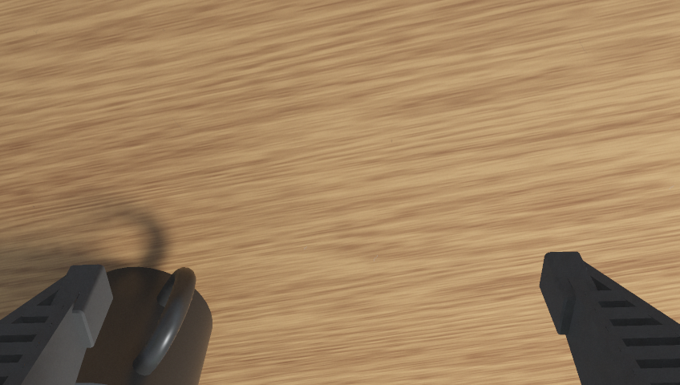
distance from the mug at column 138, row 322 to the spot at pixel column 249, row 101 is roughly 120 millimeters
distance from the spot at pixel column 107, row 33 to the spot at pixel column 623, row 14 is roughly 217 millimeters
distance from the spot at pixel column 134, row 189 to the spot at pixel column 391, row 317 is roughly 154 millimeters
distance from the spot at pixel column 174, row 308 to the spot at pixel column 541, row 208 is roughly 181 millimeters
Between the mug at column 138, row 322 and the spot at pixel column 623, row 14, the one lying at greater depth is the mug at column 138, row 322.
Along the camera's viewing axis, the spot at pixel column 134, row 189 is 327 millimeters out.
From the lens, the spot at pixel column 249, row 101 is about 301 millimeters away.
